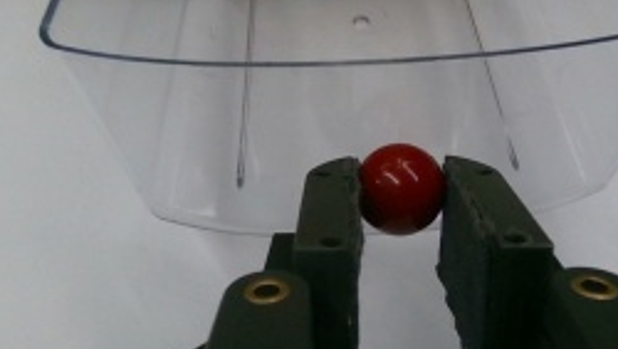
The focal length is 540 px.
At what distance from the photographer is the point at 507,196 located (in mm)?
83

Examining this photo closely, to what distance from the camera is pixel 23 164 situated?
0.606 feet

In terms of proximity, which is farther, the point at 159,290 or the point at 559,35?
the point at 559,35

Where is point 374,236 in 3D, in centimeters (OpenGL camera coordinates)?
(2.0, -1.8, -15.9)

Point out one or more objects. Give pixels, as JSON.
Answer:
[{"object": "clear drawer", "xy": [376, 16]}]

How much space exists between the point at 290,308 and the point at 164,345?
92 millimetres

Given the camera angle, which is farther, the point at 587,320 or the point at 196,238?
the point at 196,238

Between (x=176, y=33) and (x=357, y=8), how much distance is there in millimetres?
73

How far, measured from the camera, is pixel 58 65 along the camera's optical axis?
21.1 cm

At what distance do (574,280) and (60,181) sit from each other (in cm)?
16.0

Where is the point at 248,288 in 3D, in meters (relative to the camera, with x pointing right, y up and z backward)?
(-0.008, -0.014, -0.070)

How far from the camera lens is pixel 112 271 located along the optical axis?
15.9 cm

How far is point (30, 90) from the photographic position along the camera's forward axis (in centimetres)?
20.5

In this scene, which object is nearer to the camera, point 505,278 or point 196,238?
point 505,278

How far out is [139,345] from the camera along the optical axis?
0.479ft

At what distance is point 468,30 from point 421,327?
4.77 inches

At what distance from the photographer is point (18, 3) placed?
237 millimetres

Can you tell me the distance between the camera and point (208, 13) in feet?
0.73
